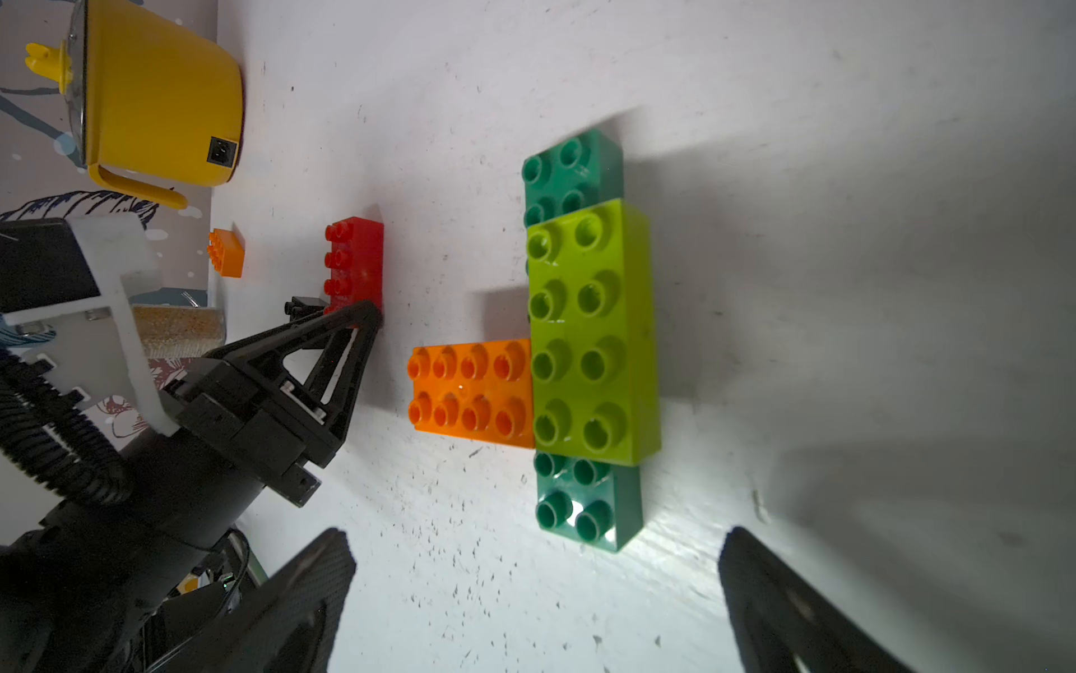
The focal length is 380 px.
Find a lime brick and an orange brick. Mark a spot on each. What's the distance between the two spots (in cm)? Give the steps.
Lime brick: at (595, 332), depth ~ 10.4 cm
Orange brick: at (471, 388), depth ~ 13.6 cm
Offset in the image plane ~ 4.4 cm
Depth offset = 13.6 - 10.4 = 3.2 cm
Straight-line distance = sqrt(offset in the image plane**2 + depth offset**2) = sqrt(4.4**2 + 3.2**2) = 5.4 cm
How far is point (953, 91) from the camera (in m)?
0.085
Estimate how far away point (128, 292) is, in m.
0.162
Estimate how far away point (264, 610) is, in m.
0.068
